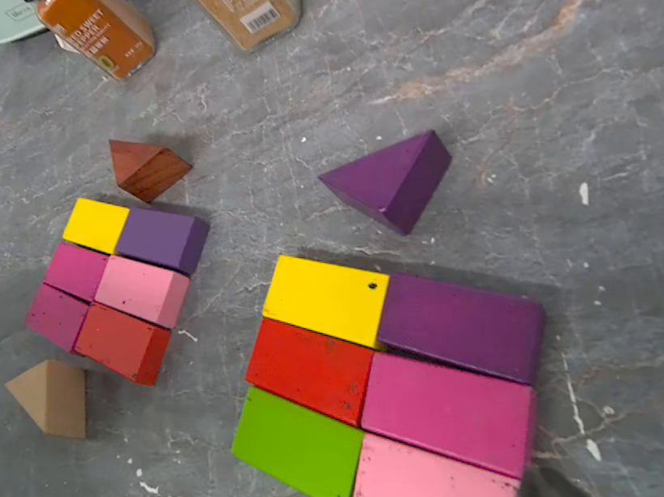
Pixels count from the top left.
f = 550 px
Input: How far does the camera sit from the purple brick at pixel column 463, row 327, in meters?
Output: 0.21 m
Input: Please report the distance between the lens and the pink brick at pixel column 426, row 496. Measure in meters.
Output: 0.20 m
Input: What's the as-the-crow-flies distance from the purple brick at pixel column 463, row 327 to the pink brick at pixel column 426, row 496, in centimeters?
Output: 6 cm
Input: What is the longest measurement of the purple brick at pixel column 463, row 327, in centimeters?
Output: 6 cm
